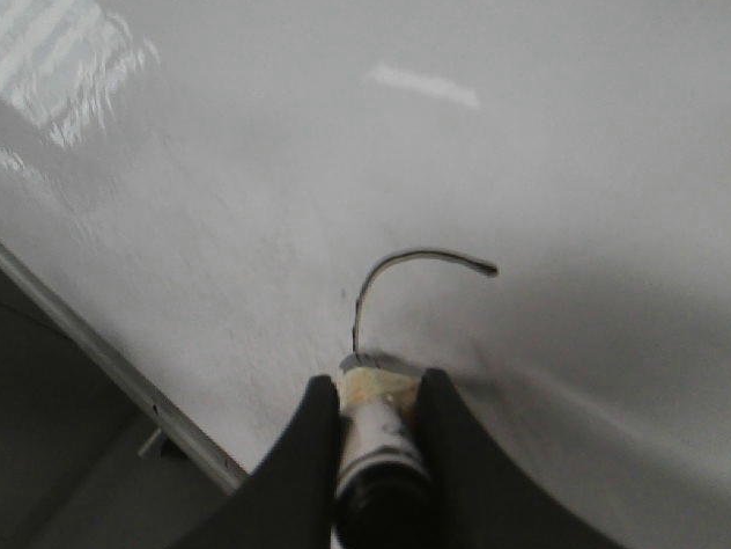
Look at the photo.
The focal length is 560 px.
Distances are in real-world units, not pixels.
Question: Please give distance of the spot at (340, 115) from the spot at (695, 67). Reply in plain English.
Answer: That's roughly 3.9 in.

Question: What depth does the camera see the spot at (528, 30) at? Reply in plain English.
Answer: The depth is 5.7 in.

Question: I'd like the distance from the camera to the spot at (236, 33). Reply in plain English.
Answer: Somewhere near 8.2 in.

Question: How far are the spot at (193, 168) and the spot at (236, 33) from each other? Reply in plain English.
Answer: It comes to 2.4 in.

